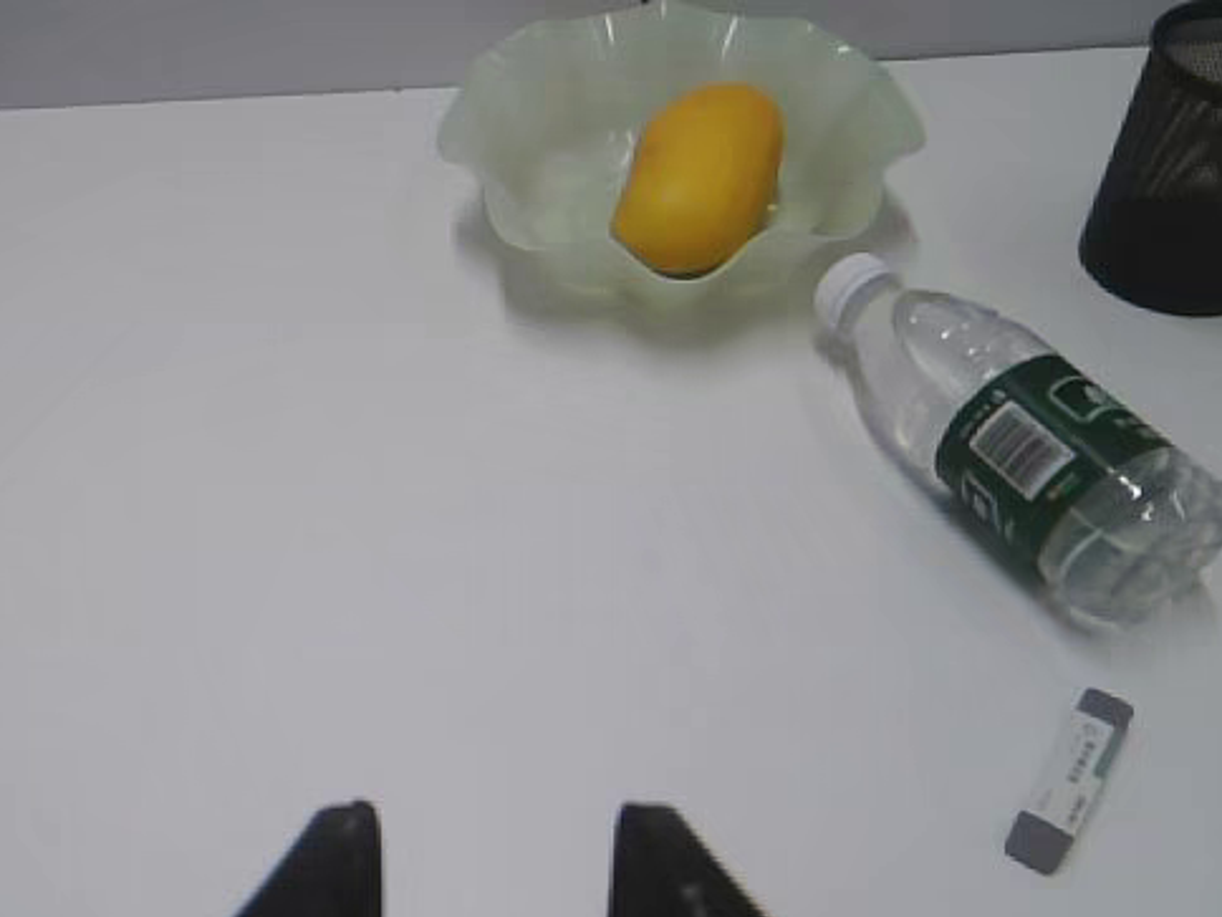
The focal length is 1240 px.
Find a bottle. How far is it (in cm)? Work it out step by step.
Pixel: (983, 415)
Opposite edges: (821, 284), (1190, 586)
Size in pixels = sqrt((1190 - 821)^2 + (586 - 284)^2) = 477 px
Physical size ≈ 17.7 cm
Distance from the camera = focal length * physical size / size in pixels = 1240 * 17.7 / 477 = 46.0 cm
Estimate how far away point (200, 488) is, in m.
0.494
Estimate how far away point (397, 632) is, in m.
0.442
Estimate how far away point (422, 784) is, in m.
0.401
